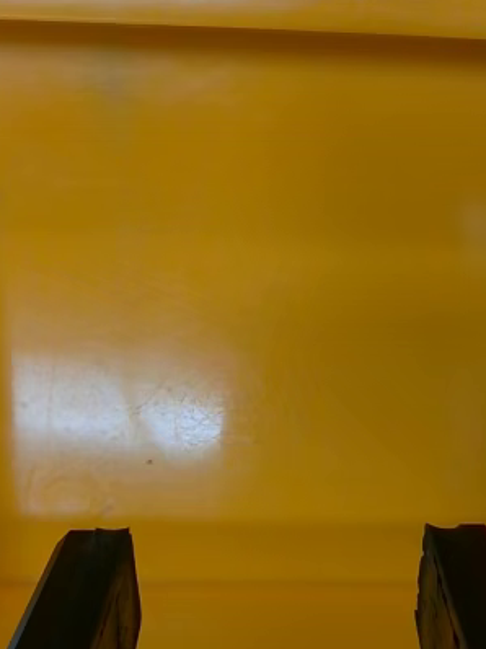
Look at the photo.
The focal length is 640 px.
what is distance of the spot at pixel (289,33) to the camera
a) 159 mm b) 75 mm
a
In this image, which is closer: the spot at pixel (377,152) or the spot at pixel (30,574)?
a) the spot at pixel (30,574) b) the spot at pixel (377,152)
b
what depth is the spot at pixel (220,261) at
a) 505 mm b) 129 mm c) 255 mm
c
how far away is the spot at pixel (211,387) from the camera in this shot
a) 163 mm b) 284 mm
b
